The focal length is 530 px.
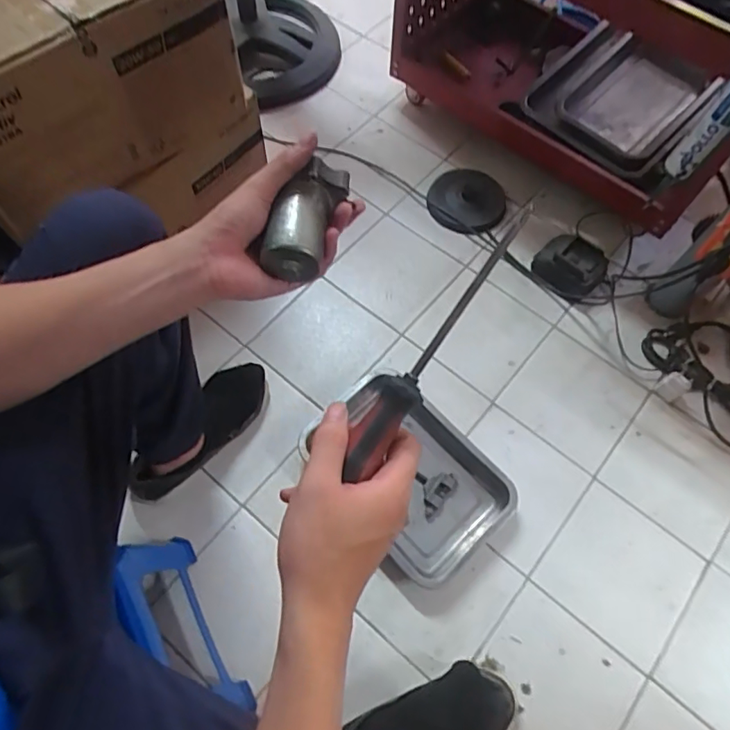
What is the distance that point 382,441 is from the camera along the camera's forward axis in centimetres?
33.1

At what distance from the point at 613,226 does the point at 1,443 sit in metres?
1.02

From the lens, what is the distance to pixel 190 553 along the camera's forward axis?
0.78 metres

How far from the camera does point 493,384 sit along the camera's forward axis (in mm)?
917

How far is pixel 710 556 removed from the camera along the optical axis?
80.3 centimetres

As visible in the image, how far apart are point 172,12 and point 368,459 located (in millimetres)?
600

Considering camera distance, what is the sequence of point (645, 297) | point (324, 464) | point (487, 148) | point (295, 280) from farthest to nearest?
point (487, 148), point (645, 297), point (295, 280), point (324, 464)

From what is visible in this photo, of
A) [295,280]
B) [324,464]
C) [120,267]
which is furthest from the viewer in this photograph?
[295,280]

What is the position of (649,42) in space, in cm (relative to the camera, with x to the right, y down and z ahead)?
(49.6, -56.2, 93.2)

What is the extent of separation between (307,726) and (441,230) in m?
0.90

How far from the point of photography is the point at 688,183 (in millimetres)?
870

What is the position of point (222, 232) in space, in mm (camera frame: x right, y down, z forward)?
(-106, -99, 397)

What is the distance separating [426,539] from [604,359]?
0.46 metres

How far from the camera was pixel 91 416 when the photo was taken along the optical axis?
42.4 centimetres

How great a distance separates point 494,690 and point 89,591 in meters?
0.54

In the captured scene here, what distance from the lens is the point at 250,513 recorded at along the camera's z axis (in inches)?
32.55

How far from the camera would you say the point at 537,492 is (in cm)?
84.6

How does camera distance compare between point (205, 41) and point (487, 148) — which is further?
point (487, 148)

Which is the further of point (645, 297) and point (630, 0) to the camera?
point (645, 297)

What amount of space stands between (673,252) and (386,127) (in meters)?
0.61

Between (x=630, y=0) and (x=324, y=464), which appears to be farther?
(x=630, y=0)

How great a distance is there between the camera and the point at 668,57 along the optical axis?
95.7 centimetres

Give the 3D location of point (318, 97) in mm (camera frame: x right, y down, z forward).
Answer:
(-95, -550, 1099)
